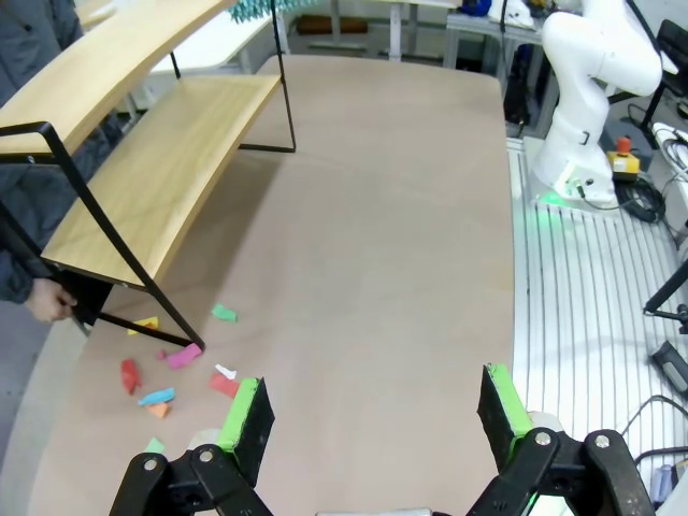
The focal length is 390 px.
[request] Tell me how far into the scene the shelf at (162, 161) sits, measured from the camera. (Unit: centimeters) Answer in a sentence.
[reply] Relative to the camera, the shelf at (162, 161) sits at a depth of 46.3 centimetres.
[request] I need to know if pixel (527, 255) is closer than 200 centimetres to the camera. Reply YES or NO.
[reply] YES
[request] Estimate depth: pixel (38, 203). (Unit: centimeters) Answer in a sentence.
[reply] From where the picture was taken, pixel (38, 203) is about 51.1 centimetres away.
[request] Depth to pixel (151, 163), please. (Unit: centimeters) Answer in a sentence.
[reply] The distance between the camera and pixel (151, 163) comes out to 46.3 centimetres.
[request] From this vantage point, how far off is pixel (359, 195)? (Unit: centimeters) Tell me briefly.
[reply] The picture puts pixel (359, 195) at a depth of 63.5 centimetres.
